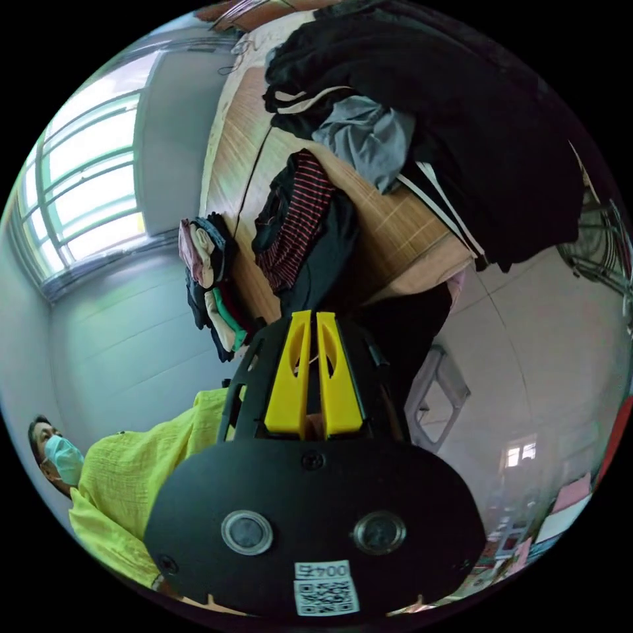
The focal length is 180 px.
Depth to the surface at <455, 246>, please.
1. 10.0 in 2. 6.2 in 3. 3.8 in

1

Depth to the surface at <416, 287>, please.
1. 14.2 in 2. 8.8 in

1

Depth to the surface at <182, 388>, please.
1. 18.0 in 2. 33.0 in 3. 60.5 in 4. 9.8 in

3

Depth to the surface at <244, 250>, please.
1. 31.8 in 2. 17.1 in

1

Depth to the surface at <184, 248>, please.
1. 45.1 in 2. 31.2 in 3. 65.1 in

2

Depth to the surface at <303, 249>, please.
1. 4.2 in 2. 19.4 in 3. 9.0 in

2

